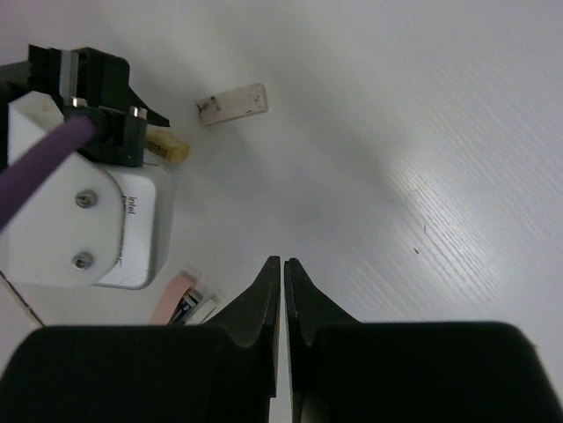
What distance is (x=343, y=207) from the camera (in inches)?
10.14

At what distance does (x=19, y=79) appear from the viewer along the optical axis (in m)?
0.152

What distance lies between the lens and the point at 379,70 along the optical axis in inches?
9.39

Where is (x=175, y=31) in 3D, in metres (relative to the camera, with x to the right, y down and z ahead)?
(-0.088, -0.144, 0.268)

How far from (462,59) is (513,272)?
0.149 metres

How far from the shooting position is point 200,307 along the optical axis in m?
0.286

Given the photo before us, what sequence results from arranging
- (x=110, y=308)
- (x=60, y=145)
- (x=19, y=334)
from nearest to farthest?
1. (x=60, y=145)
2. (x=110, y=308)
3. (x=19, y=334)

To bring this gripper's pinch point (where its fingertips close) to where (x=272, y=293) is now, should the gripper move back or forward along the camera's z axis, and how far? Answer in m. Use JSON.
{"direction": "back", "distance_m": 0.046}

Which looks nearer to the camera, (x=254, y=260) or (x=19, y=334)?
(x=254, y=260)

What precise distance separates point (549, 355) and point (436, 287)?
0.088 metres

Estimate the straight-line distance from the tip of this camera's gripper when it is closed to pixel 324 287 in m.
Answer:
0.130

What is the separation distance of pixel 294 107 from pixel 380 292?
15.2cm

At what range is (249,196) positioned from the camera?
0.273 m

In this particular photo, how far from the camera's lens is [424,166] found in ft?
0.790

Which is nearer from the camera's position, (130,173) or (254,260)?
(130,173)

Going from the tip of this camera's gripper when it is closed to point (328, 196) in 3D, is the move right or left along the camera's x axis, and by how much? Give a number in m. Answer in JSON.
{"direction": "right", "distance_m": 0.033}

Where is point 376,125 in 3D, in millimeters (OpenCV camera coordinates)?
(62, -64, 244)

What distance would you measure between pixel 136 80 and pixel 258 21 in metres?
0.111

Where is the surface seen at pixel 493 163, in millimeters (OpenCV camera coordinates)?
(138, -35, 231)

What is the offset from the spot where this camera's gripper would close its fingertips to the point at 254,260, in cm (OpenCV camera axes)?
(-2.4, 1.4, 13.1)

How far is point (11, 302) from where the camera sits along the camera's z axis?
34.4 cm

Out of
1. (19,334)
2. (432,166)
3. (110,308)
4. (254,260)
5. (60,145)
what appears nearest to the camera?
(60,145)

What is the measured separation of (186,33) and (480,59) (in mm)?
213

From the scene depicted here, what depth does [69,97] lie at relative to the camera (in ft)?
0.483

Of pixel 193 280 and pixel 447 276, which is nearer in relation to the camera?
pixel 447 276

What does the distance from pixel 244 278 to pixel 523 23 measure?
261mm

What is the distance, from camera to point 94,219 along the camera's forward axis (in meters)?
0.110
